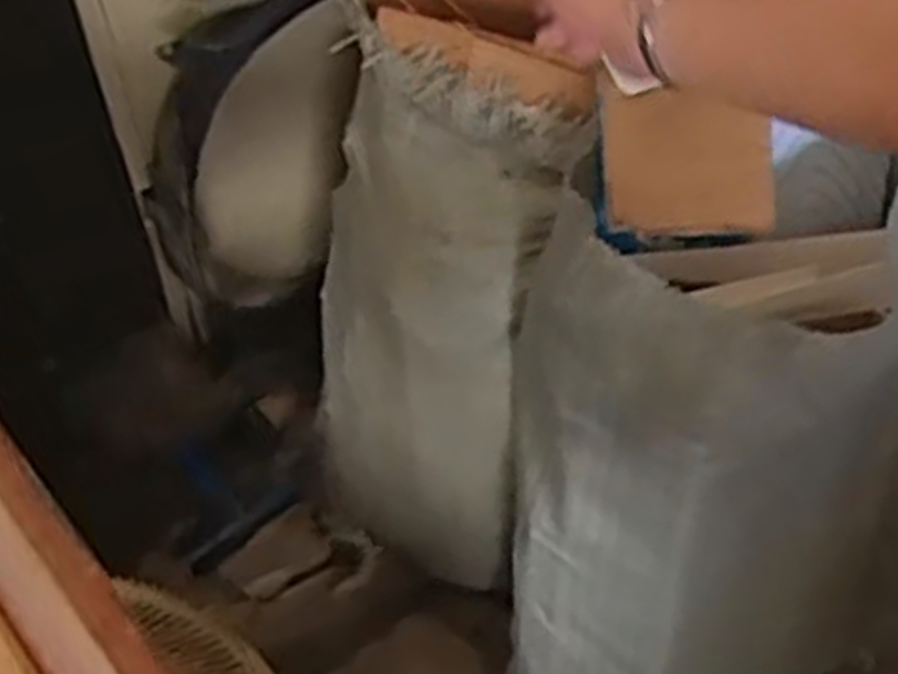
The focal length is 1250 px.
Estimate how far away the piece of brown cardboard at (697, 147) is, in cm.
95.6
